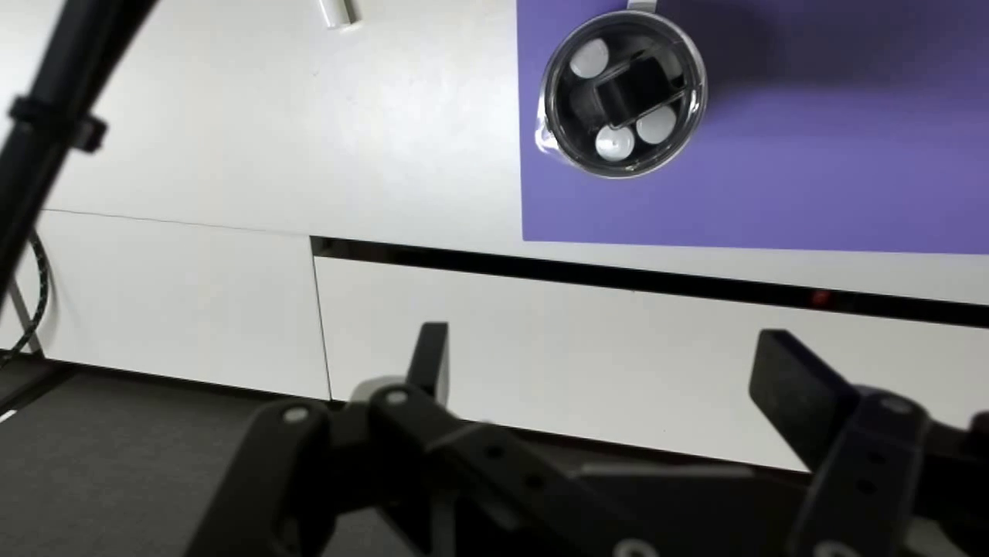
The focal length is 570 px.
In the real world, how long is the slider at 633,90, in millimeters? It's about 35 millimeters long.
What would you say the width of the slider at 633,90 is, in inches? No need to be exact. I'd say 1 inch.
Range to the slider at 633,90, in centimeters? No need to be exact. It's about 30 centimeters away.
